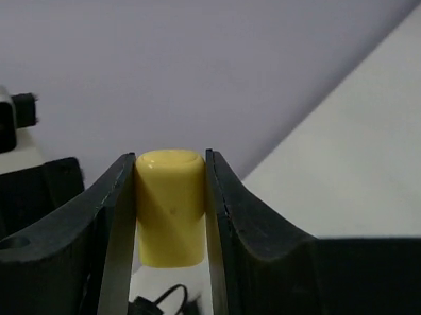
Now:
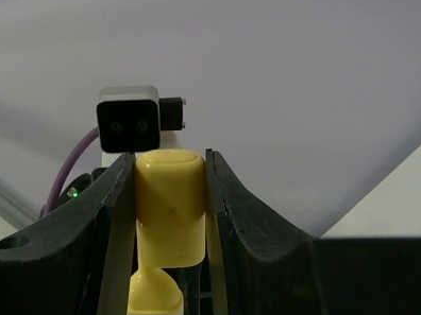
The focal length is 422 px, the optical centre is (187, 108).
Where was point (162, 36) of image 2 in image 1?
[57, 27]
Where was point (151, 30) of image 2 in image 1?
[45, 20]
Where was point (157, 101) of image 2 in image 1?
moved
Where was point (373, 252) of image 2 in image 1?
on the gripper
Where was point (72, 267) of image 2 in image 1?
on the gripper
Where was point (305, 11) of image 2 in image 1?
[200, 14]
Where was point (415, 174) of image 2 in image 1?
[289, 166]
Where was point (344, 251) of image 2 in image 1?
on the gripper
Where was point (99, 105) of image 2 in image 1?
moved
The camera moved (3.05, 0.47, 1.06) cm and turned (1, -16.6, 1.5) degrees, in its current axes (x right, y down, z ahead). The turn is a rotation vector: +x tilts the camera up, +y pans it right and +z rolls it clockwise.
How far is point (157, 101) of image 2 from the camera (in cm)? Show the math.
Match in image 1: it moved, so can't triangulate
Estimated depth ≈ 28.2 cm
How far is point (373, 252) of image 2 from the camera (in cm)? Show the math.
Match in image 1: it moves with the camera, so can't triangulate
Estimated depth ≈ 3.3 cm
